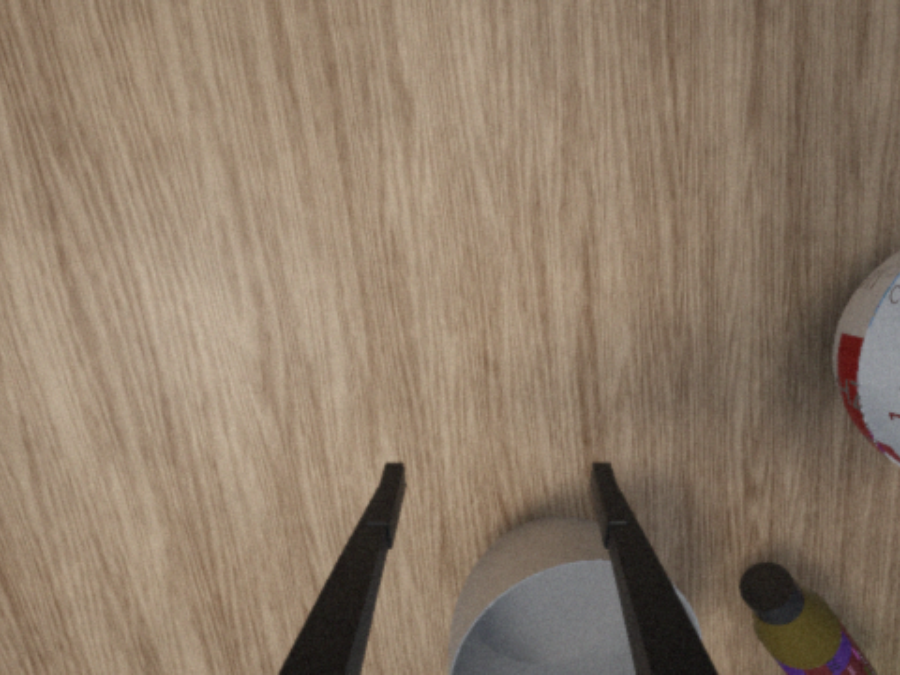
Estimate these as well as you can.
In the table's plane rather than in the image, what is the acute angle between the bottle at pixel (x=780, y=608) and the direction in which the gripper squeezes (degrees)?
52°.
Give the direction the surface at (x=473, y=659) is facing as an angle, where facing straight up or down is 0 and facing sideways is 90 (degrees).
68°.
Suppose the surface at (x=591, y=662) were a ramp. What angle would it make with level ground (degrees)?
62°.
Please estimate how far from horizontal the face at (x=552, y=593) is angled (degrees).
0°.
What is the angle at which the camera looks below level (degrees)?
78°.
